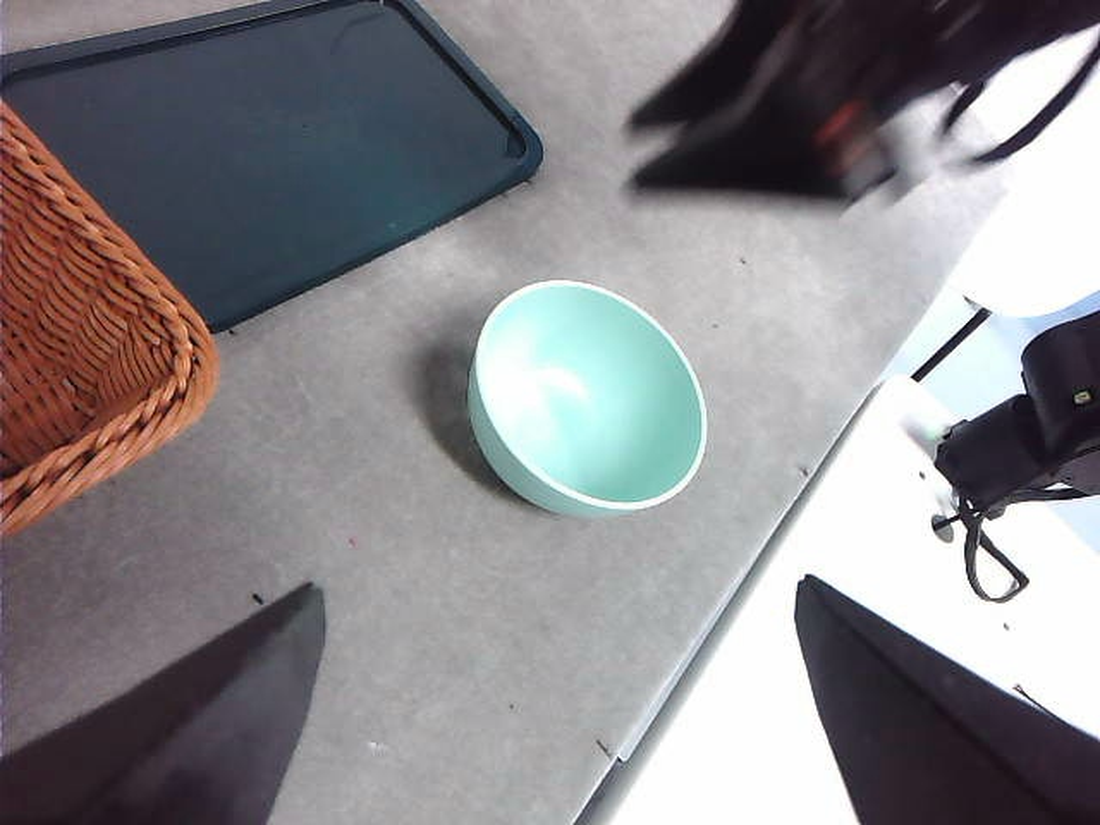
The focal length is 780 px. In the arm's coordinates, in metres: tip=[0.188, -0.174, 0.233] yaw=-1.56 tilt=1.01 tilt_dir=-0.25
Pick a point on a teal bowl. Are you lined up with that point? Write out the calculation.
Teal bowl: at (586, 396)
Going straight down, the gripper lands at: (343, 801)
Gap right in the image ≈ 0.097 m
Gap up in the image ≈ 0.203 m
Image right, in the arm's axes = (cos(yaw), sin(yaw)) = (cos(-1.56), sin(-1.56)) = (0.011, -1.000)
Image up, in the arm's axes = (-sin(yaw), cos(yaw)) = (1.000, 0.011)
Move = gap right × image right + gap up × image up = 0.097 × (0.011, -1.000) + 0.203 × (1.000, 0.011) = (0.204, -0.095) m
New position = tip + move = (0.188, -0.174) + (0.204, -0.095) = (0.392, -0.269) m
Distance to move = √(0.204² + (-0.095)²) = 0.225 m
Lined up (within 0.02 m)? 0.225 ≥ 0.02, so no
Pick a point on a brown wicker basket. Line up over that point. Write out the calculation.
Brown wicker basket: at (109, 368)
Going straight down, the gripper lands at: (343, 801)
Gap right in the image ≈ -0.115 m
Gap up in the image ≈ 0.134 m
Image right, in the arm's axes = (cos(yaw), sin(yaw)) = (cos(-1.56), sin(-1.56)) = (0.011, -1.000)
Image up, in the arm's axes = (-sin(yaw), cos(yaw)) = (1.000, 0.011)
Move = gap right × image right + gap up × image up = -0.115 × (0.011, -1.000) + 0.134 × (1.000, 0.011) = (0.133, 0.116) m
New position = tip + move = (0.188, -0.174) + (0.133, 0.116) = (0.321, -0.058) m
Distance to move = √(0.133² + 0.116²) = 0.176 m
Lined up already (within 0.02 m)? 0.176 ≥ 0.02, so no
